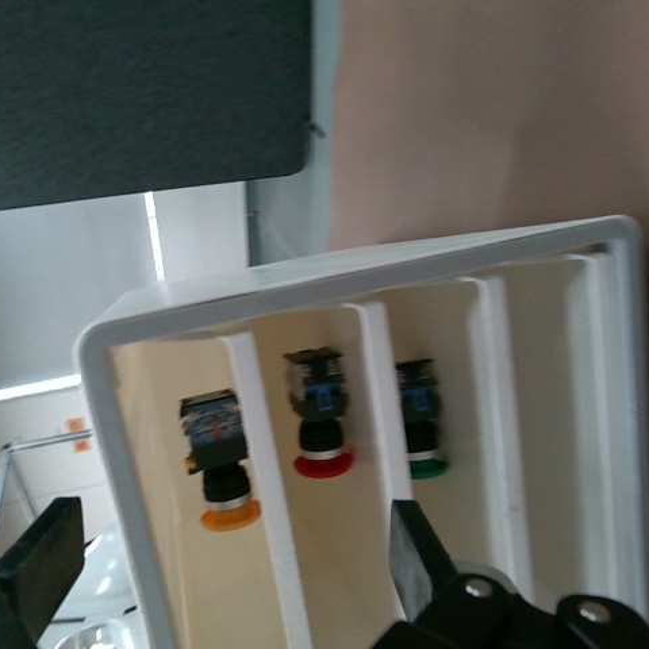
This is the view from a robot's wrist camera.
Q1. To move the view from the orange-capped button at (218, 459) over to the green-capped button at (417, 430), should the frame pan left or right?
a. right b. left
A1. a

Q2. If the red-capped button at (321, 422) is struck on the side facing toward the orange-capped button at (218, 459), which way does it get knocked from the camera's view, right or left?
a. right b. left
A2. a

